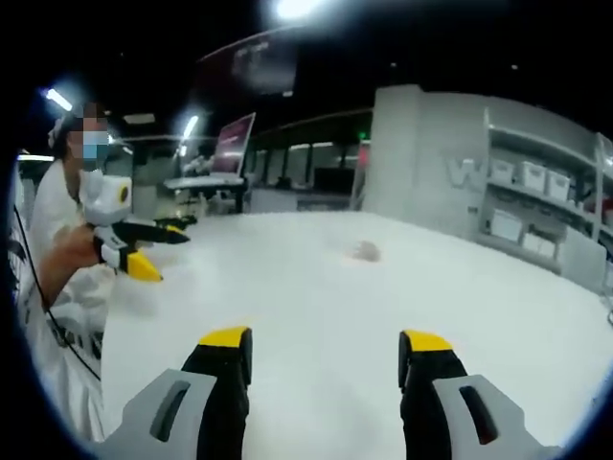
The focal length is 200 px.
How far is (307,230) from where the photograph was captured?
0.622 metres

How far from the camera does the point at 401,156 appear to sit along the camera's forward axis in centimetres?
245.2

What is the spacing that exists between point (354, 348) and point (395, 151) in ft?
9.349

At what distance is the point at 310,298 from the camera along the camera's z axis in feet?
0.865

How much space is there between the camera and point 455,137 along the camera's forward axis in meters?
2.051

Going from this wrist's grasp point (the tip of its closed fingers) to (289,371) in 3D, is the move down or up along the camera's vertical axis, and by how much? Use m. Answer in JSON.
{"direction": "down", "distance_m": 0.057}

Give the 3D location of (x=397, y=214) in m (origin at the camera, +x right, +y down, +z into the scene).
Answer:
(1.068, -0.329, 2.613)

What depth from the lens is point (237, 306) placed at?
0.221 meters

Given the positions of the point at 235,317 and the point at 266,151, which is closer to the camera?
the point at 235,317

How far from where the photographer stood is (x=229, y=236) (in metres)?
0.468

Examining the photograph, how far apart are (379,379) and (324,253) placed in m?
0.315

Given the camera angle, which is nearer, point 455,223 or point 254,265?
point 254,265

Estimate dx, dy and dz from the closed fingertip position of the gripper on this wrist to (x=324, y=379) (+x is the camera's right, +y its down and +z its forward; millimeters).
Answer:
(-7, 62, 13)

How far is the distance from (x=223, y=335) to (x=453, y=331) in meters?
0.262

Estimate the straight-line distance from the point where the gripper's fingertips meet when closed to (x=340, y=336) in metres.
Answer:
0.085

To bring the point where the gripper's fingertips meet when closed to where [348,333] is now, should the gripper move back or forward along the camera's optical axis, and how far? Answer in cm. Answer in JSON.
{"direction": "forward", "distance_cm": 7.4}

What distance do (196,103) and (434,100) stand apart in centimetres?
303.0

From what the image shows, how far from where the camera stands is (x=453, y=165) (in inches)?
84.93

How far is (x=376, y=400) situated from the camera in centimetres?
11.9

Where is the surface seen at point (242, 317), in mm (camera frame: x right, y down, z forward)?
(-85, 88, 202)

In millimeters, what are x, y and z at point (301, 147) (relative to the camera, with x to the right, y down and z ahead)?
(-382, -1905, 3930)

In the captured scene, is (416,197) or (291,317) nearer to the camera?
(291,317)

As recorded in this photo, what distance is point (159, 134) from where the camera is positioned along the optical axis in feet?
8.409

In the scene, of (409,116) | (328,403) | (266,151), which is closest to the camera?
(328,403)

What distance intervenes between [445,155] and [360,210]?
150.9 cm

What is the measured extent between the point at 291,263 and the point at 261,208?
254.8 centimetres

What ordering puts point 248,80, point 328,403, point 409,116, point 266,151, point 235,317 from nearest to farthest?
point 328,403 → point 235,317 → point 248,80 → point 409,116 → point 266,151
